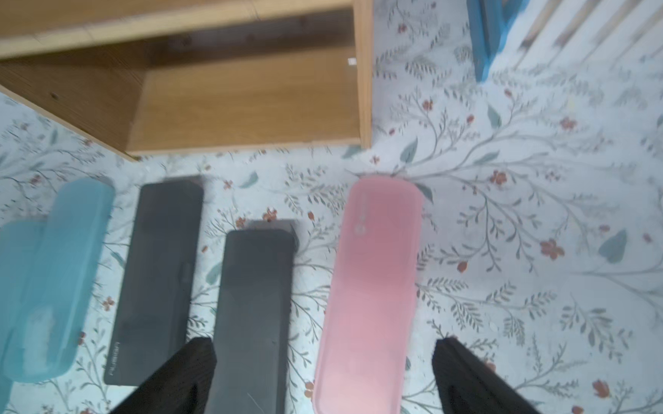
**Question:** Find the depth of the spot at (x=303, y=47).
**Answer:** Roughly 337 millimetres from the viewpoint.

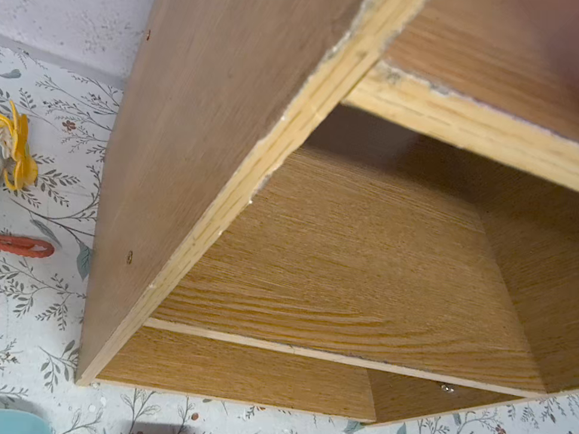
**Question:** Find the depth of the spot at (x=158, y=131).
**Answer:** Roughly 215 millimetres from the viewpoint.

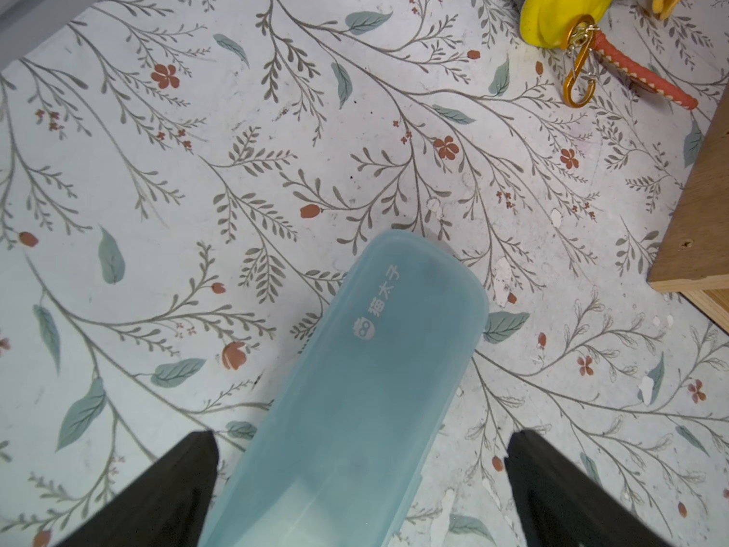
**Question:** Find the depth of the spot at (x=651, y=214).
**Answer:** Roughly 216 millimetres from the viewpoint.

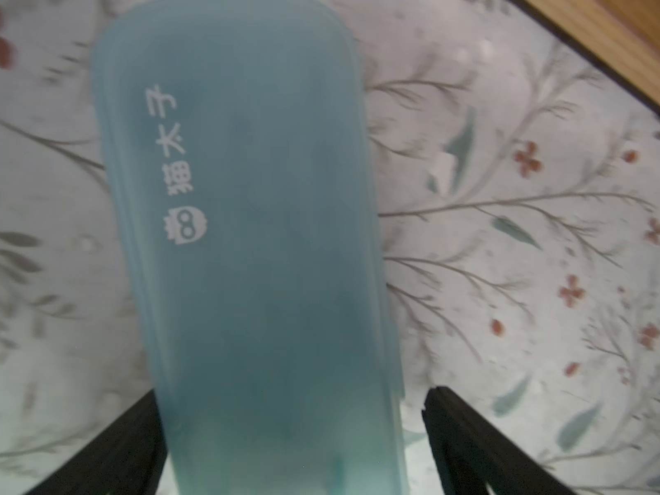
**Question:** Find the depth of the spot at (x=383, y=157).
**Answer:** Roughly 103 millimetres from the viewpoint.

